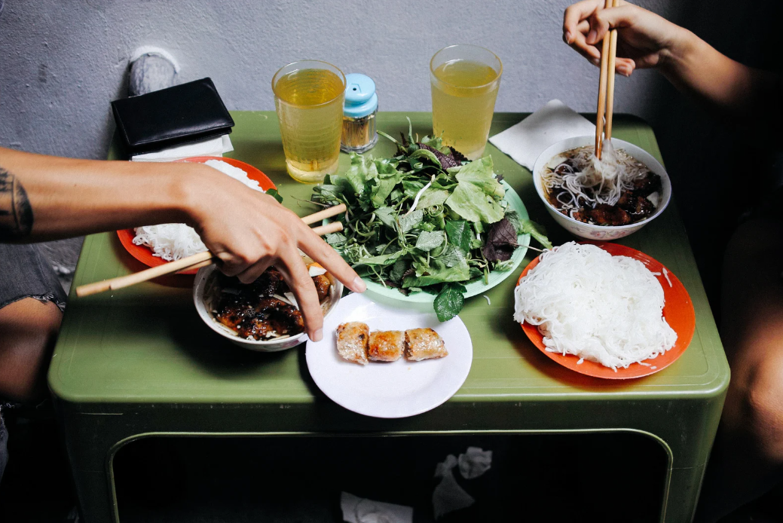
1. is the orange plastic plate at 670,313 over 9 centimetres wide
Yes.
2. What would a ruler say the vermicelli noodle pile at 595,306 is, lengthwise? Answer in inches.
5.9 inches, roughly.
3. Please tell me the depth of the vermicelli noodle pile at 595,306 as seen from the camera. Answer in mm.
I'd estimate 803 millimetres.
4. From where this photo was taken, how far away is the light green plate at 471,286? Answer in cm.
Looks like 84.0 centimetres.
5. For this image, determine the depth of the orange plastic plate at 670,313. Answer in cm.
Around 81.9 centimetres.
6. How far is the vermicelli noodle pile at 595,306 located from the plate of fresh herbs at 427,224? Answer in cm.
Roughly 17.8 centimetres in a straight line.
